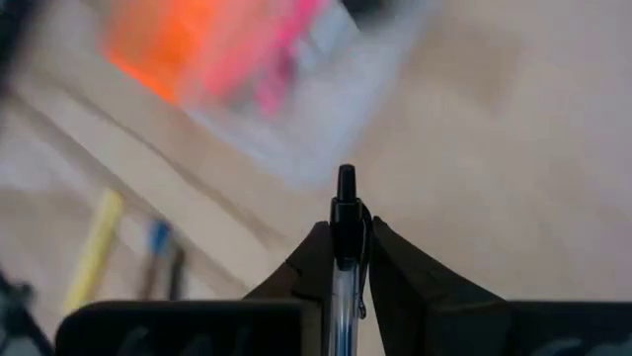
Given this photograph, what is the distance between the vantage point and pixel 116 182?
0.31 meters

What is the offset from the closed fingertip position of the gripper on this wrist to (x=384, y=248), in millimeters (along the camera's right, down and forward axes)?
(7, -1, -26)

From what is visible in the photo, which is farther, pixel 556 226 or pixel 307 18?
pixel 307 18

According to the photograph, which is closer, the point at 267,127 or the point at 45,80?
the point at 267,127

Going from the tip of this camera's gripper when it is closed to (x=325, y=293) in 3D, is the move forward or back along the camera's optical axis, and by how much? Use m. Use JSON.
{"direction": "back", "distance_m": 0.046}

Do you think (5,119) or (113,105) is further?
(5,119)

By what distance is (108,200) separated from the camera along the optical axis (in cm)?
31.0

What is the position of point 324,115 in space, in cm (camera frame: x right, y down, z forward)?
(0.5, -4.6, 23.0)

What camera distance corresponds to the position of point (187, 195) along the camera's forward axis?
273mm

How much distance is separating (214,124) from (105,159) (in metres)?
0.14

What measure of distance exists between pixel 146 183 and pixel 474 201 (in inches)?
10.72

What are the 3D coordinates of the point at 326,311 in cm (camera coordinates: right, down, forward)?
(0.2, 2.8, 6.7)

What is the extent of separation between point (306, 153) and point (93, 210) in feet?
0.78

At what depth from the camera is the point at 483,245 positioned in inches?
7.19

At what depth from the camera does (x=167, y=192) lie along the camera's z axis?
28.2cm

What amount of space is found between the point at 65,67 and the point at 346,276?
441 millimetres

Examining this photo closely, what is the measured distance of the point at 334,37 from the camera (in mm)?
234

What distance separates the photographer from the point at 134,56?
31.3 centimetres

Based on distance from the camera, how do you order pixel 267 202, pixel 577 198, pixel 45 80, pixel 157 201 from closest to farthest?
pixel 577 198 < pixel 267 202 < pixel 157 201 < pixel 45 80

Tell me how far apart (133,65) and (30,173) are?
19.7 centimetres

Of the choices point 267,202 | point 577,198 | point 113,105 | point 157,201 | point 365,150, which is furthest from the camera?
point 113,105

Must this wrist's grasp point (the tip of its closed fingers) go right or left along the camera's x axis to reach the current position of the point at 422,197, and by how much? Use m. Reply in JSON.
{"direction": "right", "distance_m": 0.055}

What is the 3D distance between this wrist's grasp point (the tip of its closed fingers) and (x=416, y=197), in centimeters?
10.5

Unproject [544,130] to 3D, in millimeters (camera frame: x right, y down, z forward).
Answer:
(128, -28, 179)

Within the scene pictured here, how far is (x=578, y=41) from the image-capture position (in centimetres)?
17.8

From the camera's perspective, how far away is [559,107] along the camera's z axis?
0.582ft

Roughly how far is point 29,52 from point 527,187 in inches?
22.26
